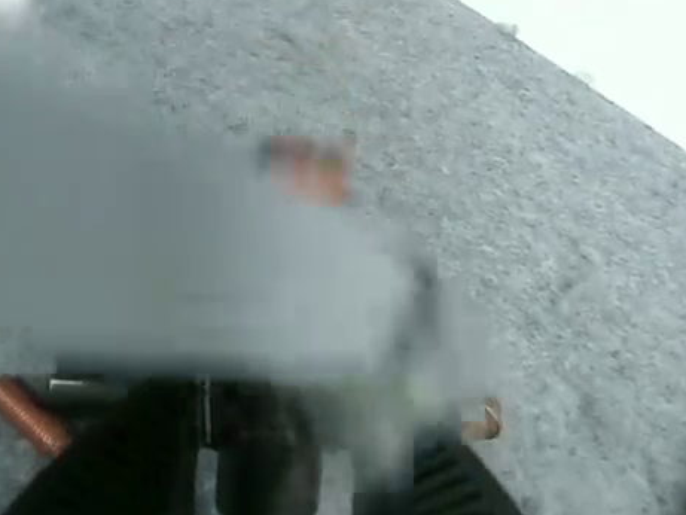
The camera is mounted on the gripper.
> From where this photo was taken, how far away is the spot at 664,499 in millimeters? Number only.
246
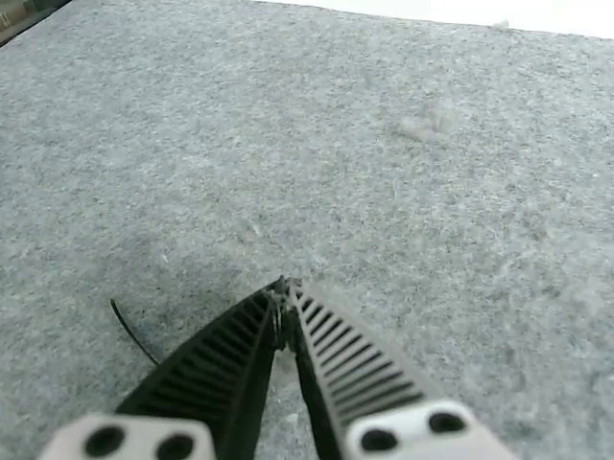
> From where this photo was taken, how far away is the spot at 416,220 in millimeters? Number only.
255
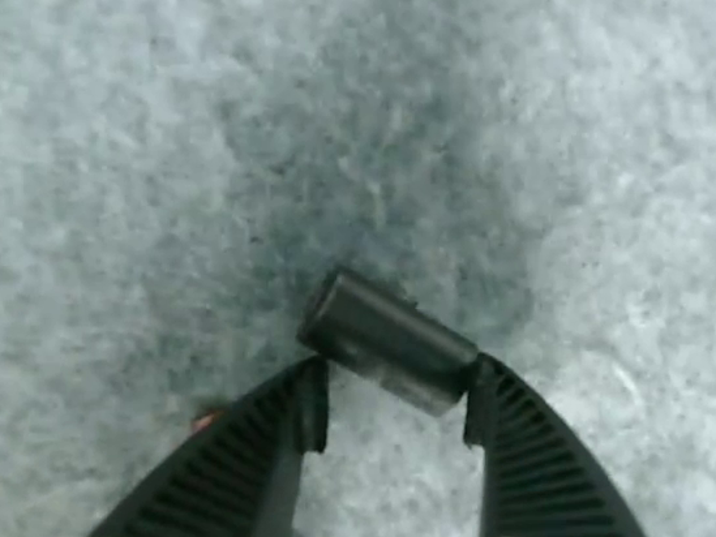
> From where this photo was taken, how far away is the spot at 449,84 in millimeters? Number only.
132
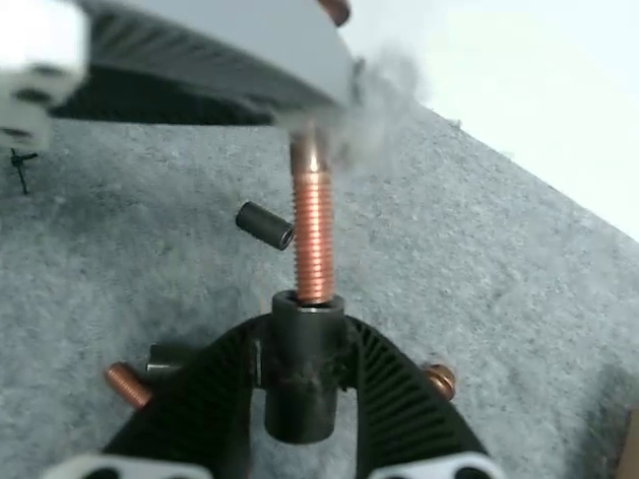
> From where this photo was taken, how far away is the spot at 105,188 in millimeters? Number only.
283
